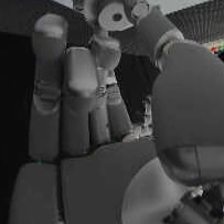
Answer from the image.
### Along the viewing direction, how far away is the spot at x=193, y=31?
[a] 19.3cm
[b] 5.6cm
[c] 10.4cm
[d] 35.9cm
d

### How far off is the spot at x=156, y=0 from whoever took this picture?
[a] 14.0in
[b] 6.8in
b

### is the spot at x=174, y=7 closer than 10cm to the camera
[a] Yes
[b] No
b

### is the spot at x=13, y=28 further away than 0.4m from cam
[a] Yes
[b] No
b

